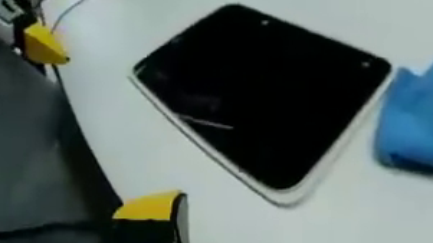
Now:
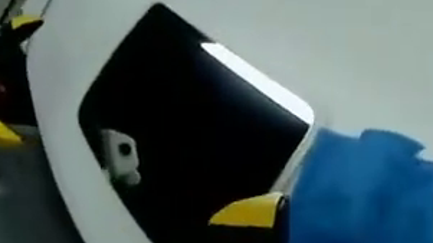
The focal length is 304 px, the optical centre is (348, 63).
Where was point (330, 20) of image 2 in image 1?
[380, 27]
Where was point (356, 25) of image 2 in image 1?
[399, 30]
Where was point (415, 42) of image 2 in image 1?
out of view
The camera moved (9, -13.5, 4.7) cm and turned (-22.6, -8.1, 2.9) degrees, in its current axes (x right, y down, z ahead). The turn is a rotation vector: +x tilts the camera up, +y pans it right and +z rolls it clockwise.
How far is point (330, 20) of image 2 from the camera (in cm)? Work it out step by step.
Same point in image 1: (380, 27)
Lens distortion: small
Corrected for the turn = (380, 27) rotated by (22.6, 8.1, -2.9) degrees = (427, -114)
Disparity in y = -114 - 20 = -134 px
Pixels from centre = -114 - 63 = -177 px
Depth = (focal length * move down - pixels from centre * move ahead) / disparity = (304 * (-13.5) - (-177) * 4.7) / (-134) = (-4104 - (-831.9)) / (-134) = -3272.1 / (-134) = 24.4 cm
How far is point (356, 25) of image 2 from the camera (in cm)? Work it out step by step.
Same point in image 1: (399, 30)
Lens distortion: small
Corrected for the turn = (399, 30) rotated by (22.6, 8.1, -2.9) degrees = (450, -113)
Disparity in y = -113 - 25 = -138 px
Pixels from centre = -113 - 63 = -176 px
Depth = (focal length * move down - pixels from centre * move ahead) / disparity = (304 * (-13.5) - (-176) * 4.7) / (-138) = (-4104 - (-827.2)) / (-138) = -3276.8 / (-138) = 23.7 cm
